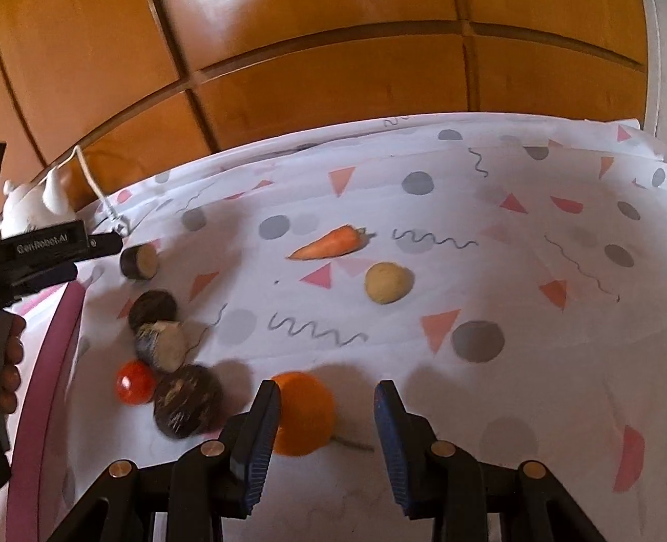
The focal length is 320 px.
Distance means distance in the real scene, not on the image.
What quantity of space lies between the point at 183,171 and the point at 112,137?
0.567ft

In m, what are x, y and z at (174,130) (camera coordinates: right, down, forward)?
(-0.242, -0.225, 0.412)

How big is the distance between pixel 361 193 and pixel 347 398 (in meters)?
0.197

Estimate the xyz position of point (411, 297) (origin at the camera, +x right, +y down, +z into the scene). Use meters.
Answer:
(0.050, 0.016, 0.199)

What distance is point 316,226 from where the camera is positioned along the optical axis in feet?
0.916

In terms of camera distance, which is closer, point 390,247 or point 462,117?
point 390,247

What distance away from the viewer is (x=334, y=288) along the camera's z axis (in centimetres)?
22.0

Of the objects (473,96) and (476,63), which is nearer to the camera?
(476,63)

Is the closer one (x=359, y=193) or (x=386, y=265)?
(x=386, y=265)

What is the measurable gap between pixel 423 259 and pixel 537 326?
0.095 m

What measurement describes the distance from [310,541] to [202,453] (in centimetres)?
8.0

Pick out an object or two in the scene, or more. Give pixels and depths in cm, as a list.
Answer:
- patterned cloth (513, 275): 19.2 cm

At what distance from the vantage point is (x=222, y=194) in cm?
36.5

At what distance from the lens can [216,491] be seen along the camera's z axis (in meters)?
0.058

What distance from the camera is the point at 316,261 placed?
0.808 ft

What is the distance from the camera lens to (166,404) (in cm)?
14.2

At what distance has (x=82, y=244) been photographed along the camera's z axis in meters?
0.147

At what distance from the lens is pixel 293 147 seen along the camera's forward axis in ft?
1.340
